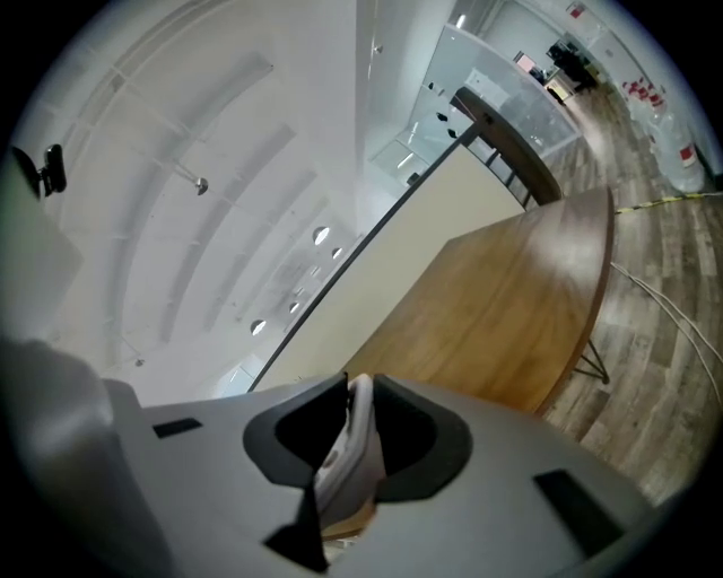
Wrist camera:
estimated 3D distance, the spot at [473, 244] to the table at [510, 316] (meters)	0.33
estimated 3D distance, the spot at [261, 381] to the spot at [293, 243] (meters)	4.38
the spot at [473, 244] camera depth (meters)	0.46
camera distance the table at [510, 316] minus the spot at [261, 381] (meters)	-0.49
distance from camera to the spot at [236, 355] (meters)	4.72
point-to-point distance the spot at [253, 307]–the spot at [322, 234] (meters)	3.07
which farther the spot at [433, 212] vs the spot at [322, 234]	spot at [322, 234]
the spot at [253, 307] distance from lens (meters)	4.59
